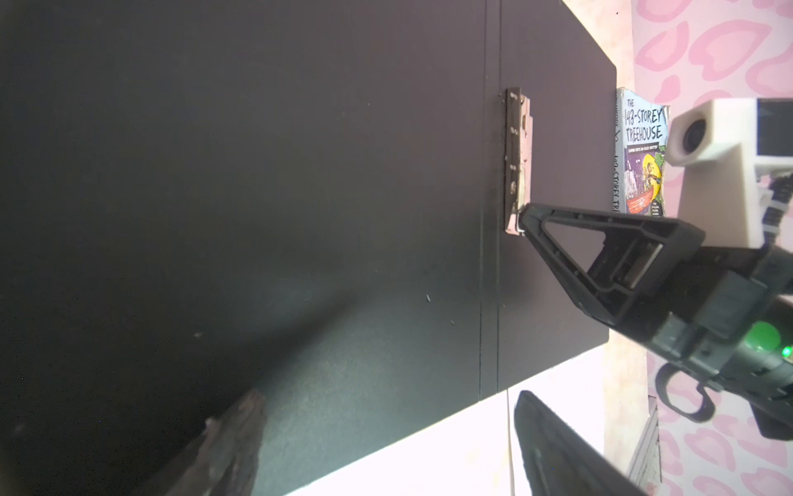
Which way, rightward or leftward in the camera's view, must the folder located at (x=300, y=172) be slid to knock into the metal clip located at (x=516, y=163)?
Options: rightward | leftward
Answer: rightward
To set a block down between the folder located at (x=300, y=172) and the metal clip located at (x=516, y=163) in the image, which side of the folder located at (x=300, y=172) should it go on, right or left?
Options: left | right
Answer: right
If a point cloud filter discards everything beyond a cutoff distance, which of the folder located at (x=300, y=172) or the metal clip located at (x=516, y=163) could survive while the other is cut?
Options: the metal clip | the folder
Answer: the folder
